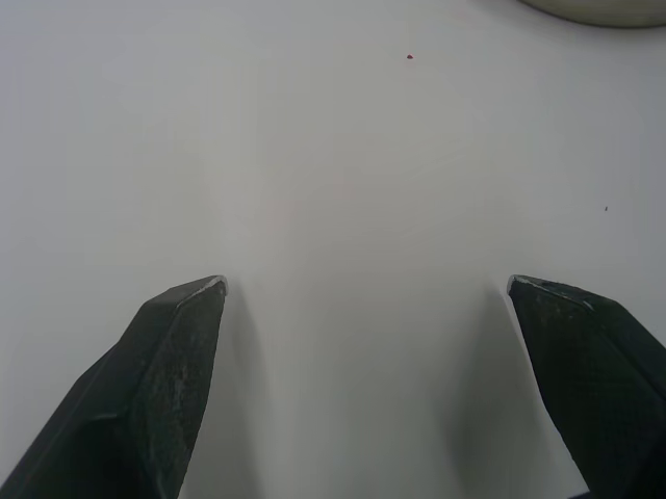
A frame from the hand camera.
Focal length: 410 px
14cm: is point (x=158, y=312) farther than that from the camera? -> no
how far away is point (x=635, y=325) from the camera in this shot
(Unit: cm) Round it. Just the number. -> 7
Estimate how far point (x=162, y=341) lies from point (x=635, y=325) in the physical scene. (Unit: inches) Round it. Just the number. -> 3
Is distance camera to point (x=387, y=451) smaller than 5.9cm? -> no
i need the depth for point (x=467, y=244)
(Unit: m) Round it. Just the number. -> 0.12
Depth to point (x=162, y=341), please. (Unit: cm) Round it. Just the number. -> 6
